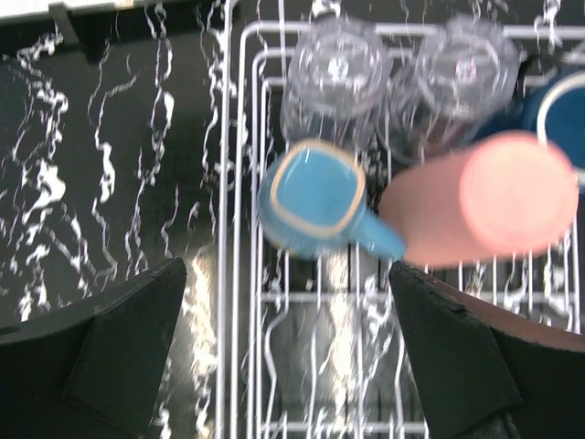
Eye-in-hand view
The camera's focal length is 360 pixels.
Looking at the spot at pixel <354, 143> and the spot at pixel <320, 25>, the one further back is the spot at pixel <354, 143>.
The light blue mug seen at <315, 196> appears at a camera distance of 8 in.
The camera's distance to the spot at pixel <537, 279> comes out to 13 in.
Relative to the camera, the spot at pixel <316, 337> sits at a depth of 13 in.
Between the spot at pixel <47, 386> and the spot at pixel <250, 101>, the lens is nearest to the spot at pixel <47, 386>.
